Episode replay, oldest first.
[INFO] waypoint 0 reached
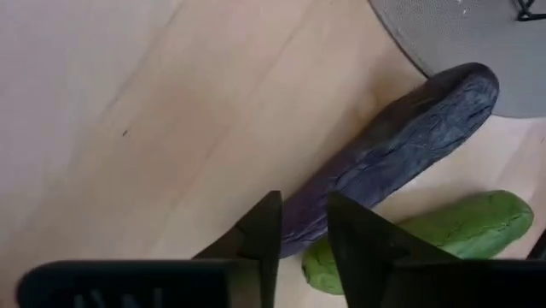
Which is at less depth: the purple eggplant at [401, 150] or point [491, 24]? the purple eggplant at [401, 150]
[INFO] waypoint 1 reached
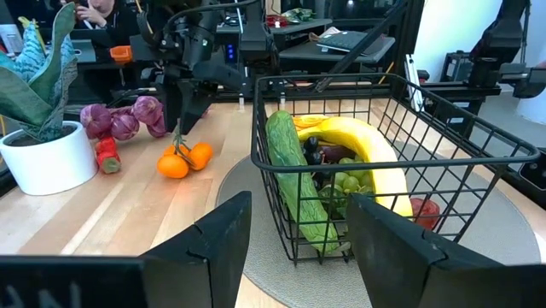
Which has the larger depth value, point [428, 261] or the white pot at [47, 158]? the white pot at [47, 158]
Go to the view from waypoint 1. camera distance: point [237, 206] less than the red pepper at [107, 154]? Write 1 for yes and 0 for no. 1
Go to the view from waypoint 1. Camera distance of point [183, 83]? 38.8 centimetres
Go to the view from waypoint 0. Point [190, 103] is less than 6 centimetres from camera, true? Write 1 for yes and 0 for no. 0
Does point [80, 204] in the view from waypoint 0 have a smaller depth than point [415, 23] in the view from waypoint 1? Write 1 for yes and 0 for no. 1
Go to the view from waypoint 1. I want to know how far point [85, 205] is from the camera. 36.1 centimetres
